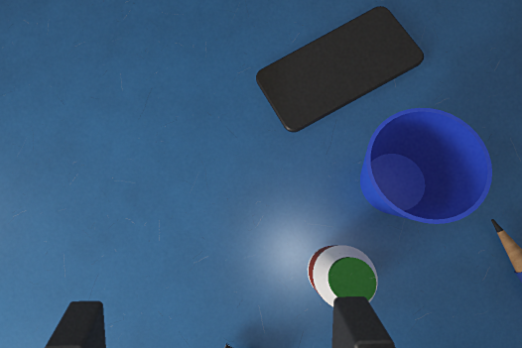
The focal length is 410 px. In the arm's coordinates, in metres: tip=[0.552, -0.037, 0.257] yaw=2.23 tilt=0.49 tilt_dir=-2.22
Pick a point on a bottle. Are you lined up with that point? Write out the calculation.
Bottle: pixel (341, 273)
Where the gripper would land: (258, 274)
Gap right in the picture ~ 0.061 m
Gap up in the picture ~ 0.007 m
Picture right, in the arm's axes = (cos(yaw), sin(yaw)) = (cos(2.23), sin(2.23)) = (-0.612, 0.790)
Picture up, in the arm's axes = (-sin(yaw), cos(yaw)) = (-0.790, -0.612)
Move = gap right * picture right + gap up * picture up = 0.061 * (-0.612, 0.790) + 0.007 * (-0.790, -0.612) = (-0.043, 0.044) m
New position = tip + move = (0.552, -0.037) + (-0.043, 0.044) = (0.509, 0.007) m
Distance to move = sqrt((-0.043)**2 + 0.044**2) = 0.062 m
Lined up (within 0.02 m)? 0.062 >= 0.02, so no
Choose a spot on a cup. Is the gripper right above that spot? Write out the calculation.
Cup: pixel (426, 167)
Where the gripper would land: (258, 274)
Gap right in the picture ~ 0.157 m
Gap up in the picture ~ 0.093 m
Picture right, in the arm's axes = (cos(yaw), sin(yaw)) = (cos(2.23), sin(2.23)) = (-0.612, 0.790)
Picture up, in the arm's axes = (-sin(yaw), cos(yaw)) = (-0.790, -0.612)
Move = gap right * picture right + gap up * picture up = 0.157 * (-0.612, 0.790) + 0.093 * (-0.790, -0.612) = (-0.170, 0.067) m
New position = tip + move = (0.552, -0.037) + (-0.170, 0.067) = (0.382, 0.030) m
Distance to move = sqrt((-0.170)**2 + 0.067**2) = 0.183 m
Lined up (within 0.02 m)? 0.183 >= 0.02, so no
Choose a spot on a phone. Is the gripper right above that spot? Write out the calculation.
Phone: pixel (338, 68)
Where the gripper would land: (258, 274)
Gap right in the picture ~ 0.091 m
Gap up in the picture ~ 0.199 m
Picture right, in the arm's axes = (cos(yaw), sin(yaw)) = (cos(2.23), sin(2.23)) = (-0.612, 0.790)
Picture up, in the arm's axes = (-sin(yaw), cos(yaw)) = (-0.790, -0.612)
Move = gap right * picture right + gap up * picture up = 0.091 * (-0.612, 0.790) + 0.199 * (-0.790, -0.612) = (-0.213, -0.050) m
New position = tip + move = (0.552, -0.037) + (-0.213, -0.050) = (0.339, -0.087) m
Distance to move = sqrt((-0.213)**2 + (-0.050)**2) = 0.219 m
Lined up (within 0.02 m)? 0.219 >= 0.02, so no
